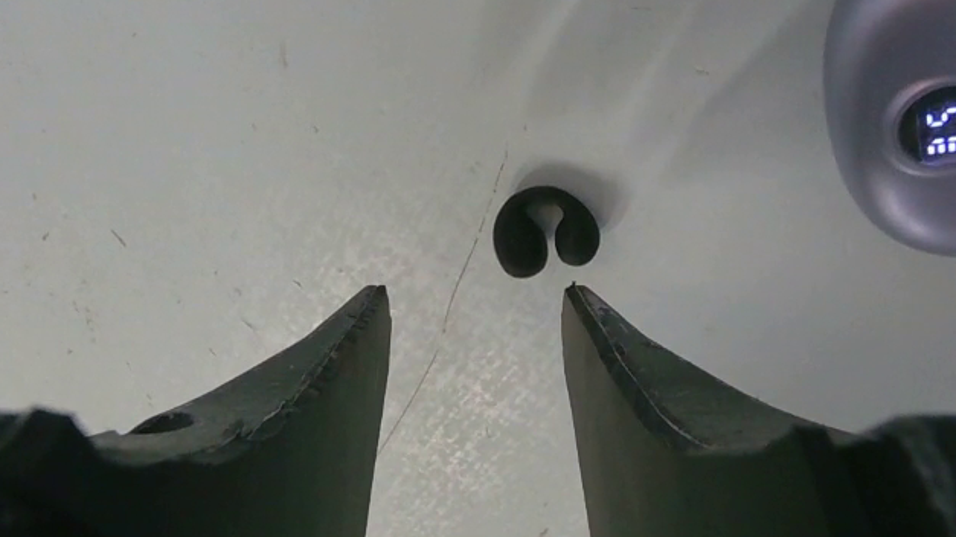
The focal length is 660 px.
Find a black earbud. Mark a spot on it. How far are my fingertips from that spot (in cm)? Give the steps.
Where the fingertips would meet: at (475, 296), depth: about 14.9 cm
Black earbud: at (519, 234), depth: about 16.9 cm
Forward = object depth - fingertip depth = 16.9 - 14.9 = 2.0 cm
Right of the fingertips: about 1.1 cm
Down from the fingertips: about -1.4 cm
Straight-line distance = sqrt(forward^2 + right^2 + down^2) = sqrt(2.0^2 + 1.1^2 + (-1.4)^2) = 2.7 cm
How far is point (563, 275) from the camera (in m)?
0.181
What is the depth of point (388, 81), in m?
0.168
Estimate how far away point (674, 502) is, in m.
0.065
